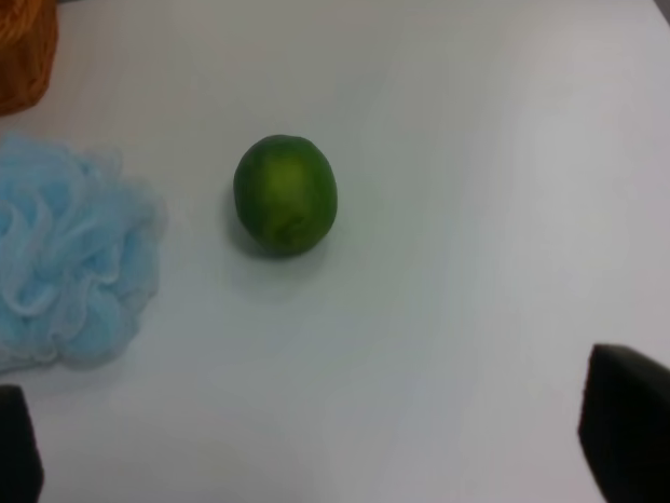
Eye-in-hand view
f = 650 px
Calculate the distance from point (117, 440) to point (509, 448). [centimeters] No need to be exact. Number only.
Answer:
18
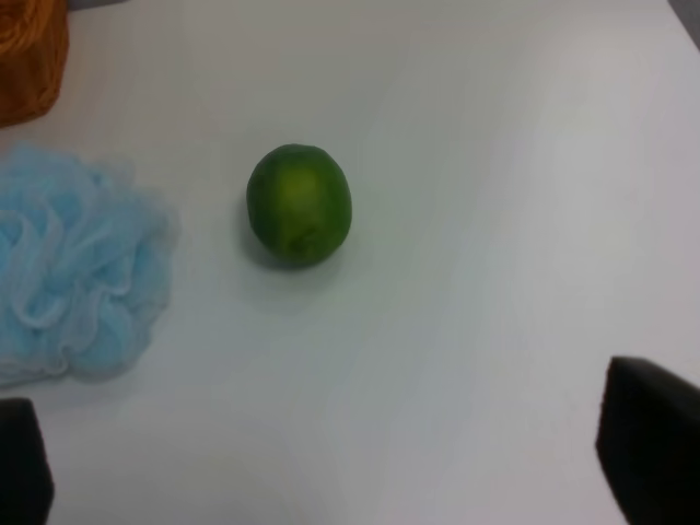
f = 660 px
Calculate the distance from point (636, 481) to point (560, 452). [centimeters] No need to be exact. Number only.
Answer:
2
